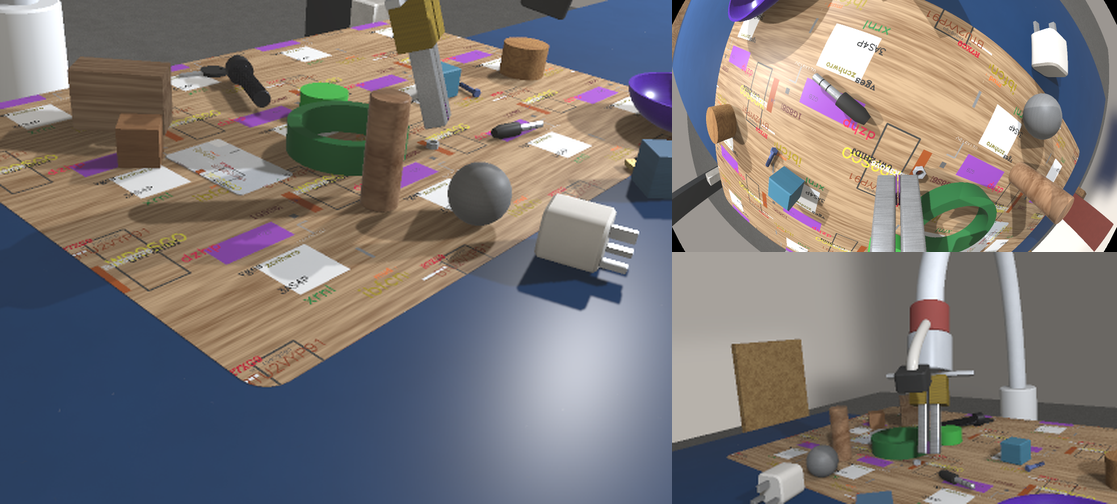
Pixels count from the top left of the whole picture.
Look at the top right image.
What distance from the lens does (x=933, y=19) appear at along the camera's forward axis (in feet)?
0.325

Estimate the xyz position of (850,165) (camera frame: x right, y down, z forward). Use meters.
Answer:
(-0.038, 0.035, 0.126)

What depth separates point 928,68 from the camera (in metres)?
0.108

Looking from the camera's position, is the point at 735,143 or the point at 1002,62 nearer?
the point at 1002,62

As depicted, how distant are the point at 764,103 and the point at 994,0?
0.256 m

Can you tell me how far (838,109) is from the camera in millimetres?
116

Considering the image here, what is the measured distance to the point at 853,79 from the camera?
111 mm

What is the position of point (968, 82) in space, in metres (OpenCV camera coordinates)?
(0.060, -0.035, 0.110)

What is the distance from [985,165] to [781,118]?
201 millimetres

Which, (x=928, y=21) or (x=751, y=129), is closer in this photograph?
(x=928, y=21)

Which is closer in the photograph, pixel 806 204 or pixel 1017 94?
pixel 1017 94

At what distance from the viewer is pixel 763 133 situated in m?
0.121

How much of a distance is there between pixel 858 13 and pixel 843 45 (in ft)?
0.105

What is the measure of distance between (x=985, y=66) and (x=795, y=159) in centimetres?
19.5

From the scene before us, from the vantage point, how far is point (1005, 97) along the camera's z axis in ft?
0.366

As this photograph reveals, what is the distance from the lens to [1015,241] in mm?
163

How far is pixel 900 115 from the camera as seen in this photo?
11.6cm
